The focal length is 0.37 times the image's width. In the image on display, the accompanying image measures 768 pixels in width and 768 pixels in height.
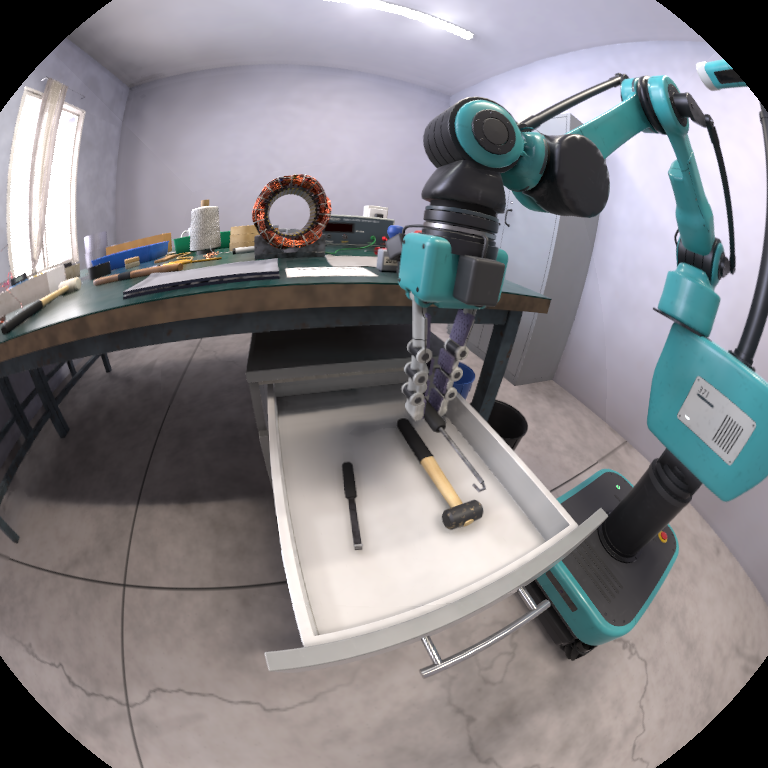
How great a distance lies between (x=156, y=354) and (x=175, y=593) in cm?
177.8

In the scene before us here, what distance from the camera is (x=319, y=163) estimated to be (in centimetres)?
227.2

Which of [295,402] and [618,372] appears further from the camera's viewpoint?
[618,372]

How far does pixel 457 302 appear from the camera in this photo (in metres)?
0.220

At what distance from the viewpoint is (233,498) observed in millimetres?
843

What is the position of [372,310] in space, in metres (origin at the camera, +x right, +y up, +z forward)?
(-0.017, 0.109, 0.411)

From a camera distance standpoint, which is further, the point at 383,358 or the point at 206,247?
the point at 206,247

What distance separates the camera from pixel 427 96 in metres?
2.072

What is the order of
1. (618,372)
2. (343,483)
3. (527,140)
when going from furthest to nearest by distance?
(618,372)
(343,483)
(527,140)

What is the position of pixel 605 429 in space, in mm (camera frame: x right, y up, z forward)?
(1404, -288, 1399)

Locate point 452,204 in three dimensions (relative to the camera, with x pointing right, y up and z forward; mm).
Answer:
(51, 134, 178)

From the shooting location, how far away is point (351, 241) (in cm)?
81.2

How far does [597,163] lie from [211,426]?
4.744 feet

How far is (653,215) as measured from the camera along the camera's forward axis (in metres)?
0.881

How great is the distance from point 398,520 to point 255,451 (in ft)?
2.905

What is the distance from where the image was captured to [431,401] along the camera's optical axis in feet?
1.014

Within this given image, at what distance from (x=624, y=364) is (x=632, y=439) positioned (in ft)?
1.550

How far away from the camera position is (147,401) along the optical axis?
3.899ft

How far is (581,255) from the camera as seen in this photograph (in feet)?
4.444

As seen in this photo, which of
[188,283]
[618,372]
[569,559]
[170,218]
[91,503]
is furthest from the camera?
[170,218]

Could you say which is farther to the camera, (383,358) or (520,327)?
(520,327)

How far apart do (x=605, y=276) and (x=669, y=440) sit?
148.0cm

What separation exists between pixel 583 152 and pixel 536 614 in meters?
0.463
